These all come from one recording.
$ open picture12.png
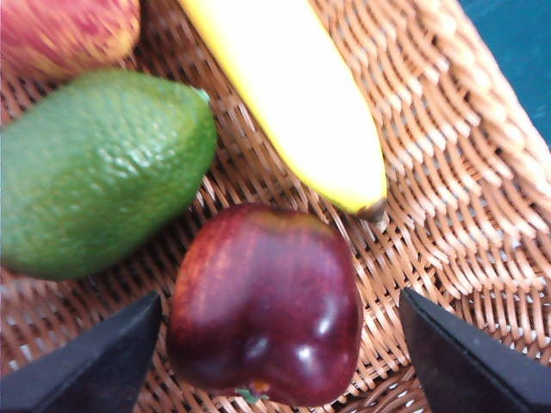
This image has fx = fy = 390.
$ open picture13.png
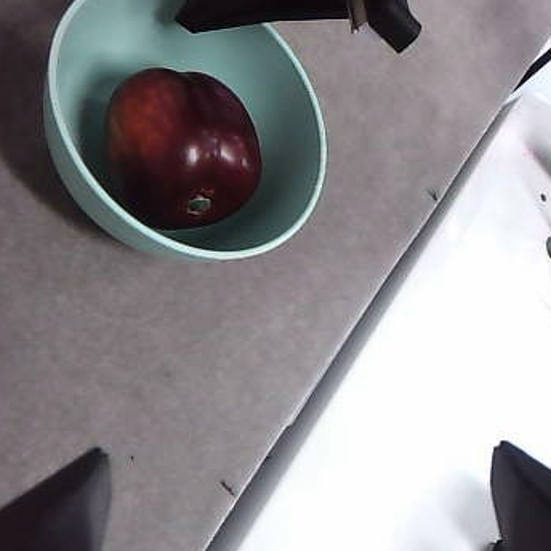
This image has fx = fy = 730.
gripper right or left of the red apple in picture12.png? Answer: right
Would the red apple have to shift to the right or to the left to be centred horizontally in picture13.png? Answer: right
